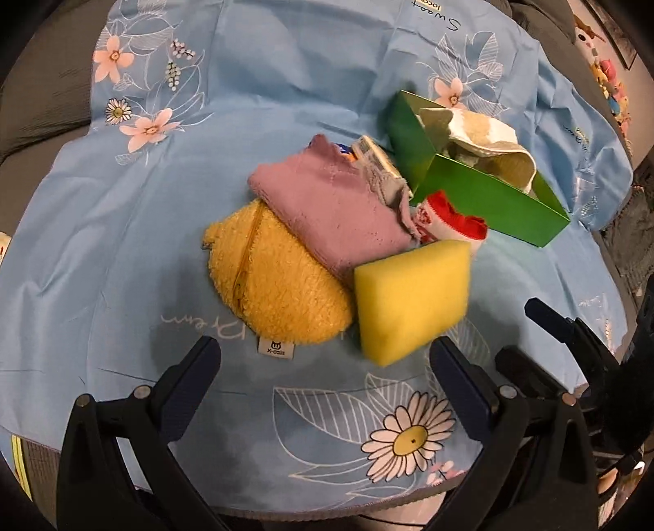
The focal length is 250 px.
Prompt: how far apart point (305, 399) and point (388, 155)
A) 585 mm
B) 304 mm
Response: B

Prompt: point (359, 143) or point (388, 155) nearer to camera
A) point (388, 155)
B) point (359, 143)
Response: B

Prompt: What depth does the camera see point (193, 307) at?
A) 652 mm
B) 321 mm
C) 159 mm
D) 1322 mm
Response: C

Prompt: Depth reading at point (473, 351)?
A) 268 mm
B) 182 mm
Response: B

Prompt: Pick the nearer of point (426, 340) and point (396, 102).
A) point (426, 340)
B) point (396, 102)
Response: A

